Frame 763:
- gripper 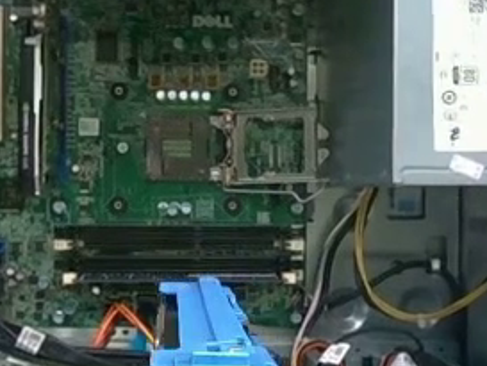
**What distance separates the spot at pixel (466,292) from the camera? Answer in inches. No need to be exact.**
19 inches

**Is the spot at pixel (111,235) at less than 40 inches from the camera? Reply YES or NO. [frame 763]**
YES

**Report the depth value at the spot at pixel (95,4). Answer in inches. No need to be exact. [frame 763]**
18 inches

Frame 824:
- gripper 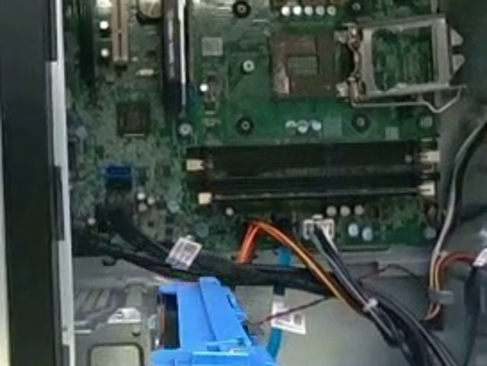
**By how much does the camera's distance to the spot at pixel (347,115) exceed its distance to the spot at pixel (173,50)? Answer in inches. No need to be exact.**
3 inches

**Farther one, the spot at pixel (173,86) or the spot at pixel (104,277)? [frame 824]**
The spot at pixel (104,277)

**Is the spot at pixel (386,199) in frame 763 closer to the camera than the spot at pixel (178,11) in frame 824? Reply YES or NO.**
NO

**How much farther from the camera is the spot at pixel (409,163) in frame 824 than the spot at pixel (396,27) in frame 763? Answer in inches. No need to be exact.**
5 inches

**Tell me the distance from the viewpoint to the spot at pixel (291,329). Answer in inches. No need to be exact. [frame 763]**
19 inches

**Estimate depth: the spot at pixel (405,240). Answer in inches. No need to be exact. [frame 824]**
19 inches

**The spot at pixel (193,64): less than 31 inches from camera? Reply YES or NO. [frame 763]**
YES

